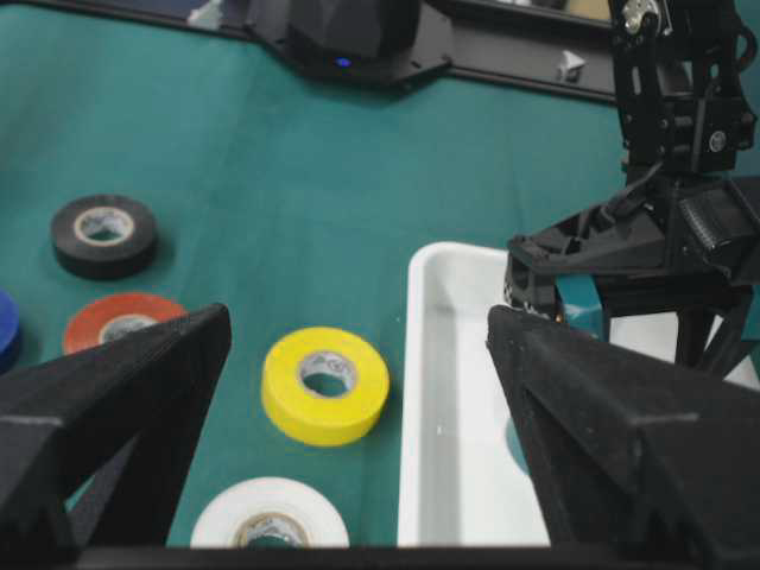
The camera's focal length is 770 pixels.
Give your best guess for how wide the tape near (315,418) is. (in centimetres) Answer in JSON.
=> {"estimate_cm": 7.2}
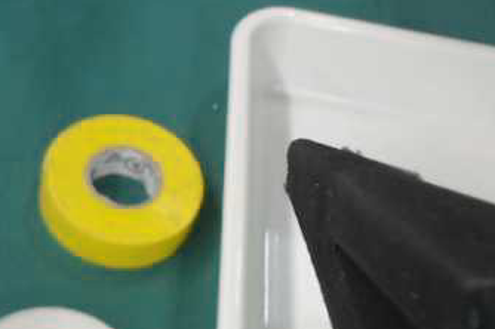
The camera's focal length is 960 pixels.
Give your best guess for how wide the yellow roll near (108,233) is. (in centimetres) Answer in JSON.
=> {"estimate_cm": 7.2}
